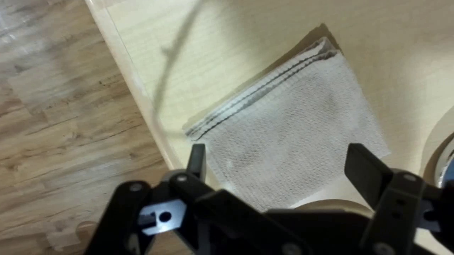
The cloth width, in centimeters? 21.4
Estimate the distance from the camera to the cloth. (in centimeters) 33.6
